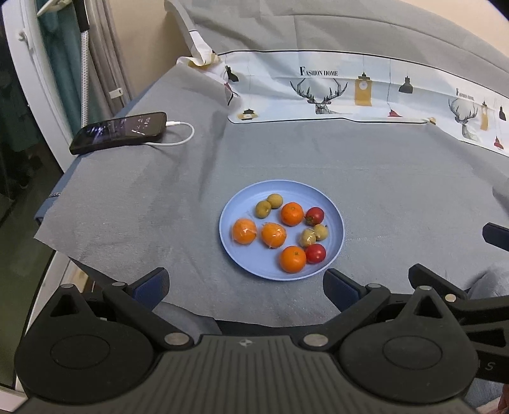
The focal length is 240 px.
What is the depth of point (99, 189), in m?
0.248
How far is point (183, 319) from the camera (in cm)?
24.6
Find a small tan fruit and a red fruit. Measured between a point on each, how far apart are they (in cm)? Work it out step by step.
Small tan fruit: pixel (262, 210), depth ≈ 39.3 cm
Red fruit: pixel (315, 214), depth ≈ 37.6 cm
Difference in the image plane ≈ 8.6 cm
Depth difference = 39.3 - 37.6 = 1.7 cm
Distance = √(difference in the image plane² + depth difference²) = √(8.6² + 1.7²) = 8.8 cm
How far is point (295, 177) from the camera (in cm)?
47.8
